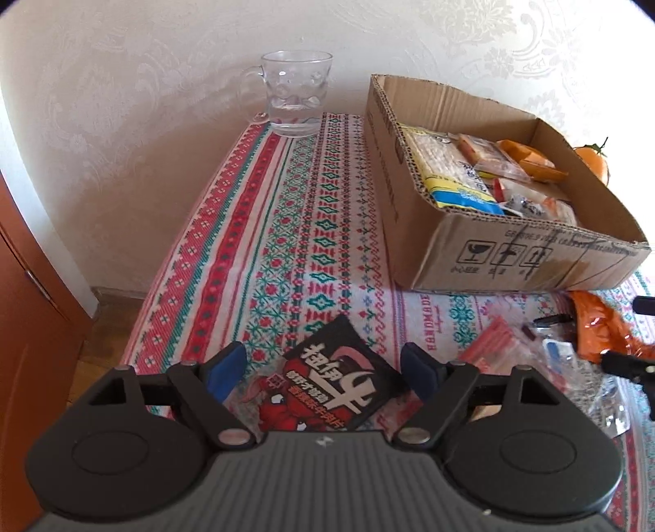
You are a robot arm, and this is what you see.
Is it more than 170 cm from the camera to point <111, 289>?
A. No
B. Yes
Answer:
A
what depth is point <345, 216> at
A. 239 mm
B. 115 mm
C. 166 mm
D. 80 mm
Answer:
A
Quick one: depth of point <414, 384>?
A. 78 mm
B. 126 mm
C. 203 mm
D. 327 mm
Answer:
B
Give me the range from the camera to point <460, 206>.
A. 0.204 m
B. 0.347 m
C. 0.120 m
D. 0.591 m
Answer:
A
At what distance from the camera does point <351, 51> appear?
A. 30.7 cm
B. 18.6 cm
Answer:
A
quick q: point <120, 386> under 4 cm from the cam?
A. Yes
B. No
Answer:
B
